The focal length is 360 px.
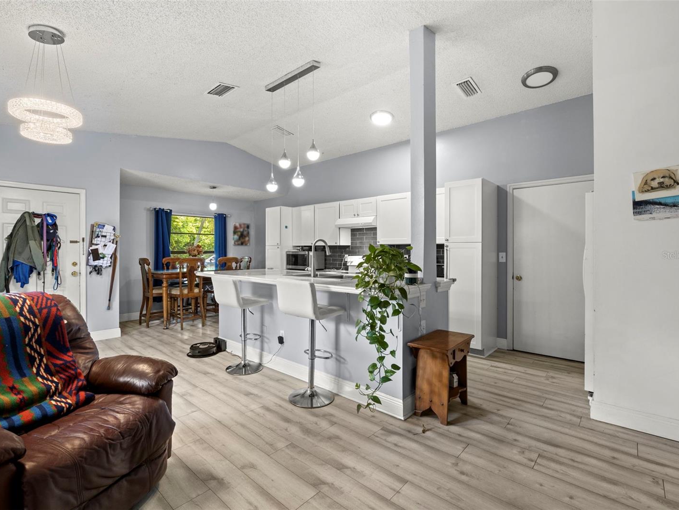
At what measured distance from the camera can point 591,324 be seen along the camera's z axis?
9.76 ft

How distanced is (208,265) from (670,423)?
7.14 metres

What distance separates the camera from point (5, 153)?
13.4 ft

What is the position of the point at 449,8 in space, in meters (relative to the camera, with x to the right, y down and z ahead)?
(0.82, -1.84, 2.70)

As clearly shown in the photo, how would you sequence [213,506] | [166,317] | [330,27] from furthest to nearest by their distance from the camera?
[166,317] > [330,27] > [213,506]

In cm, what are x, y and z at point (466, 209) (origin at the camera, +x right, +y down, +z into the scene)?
(149, -54, 429)

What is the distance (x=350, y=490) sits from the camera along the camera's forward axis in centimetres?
186

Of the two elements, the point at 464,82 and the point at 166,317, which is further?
the point at 166,317

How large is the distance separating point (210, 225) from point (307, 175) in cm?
236

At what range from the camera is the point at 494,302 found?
14.9 ft

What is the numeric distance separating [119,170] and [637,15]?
5.78 meters

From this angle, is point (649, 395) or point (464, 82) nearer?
point (649, 395)

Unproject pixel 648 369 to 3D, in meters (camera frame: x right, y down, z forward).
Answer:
(2.09, 0.78, 2.52)

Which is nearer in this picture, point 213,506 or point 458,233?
point 213,506

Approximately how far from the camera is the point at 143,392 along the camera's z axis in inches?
69.9

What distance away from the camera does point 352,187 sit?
6218 millimetres

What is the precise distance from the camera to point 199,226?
729cm

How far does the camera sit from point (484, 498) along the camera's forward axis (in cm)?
182

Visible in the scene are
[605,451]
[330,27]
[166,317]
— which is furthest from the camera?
[166,317]

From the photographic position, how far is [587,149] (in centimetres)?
403

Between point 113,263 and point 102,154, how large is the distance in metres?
1.56

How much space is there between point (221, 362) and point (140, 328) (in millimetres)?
2499

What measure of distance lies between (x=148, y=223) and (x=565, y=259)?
6558 mm
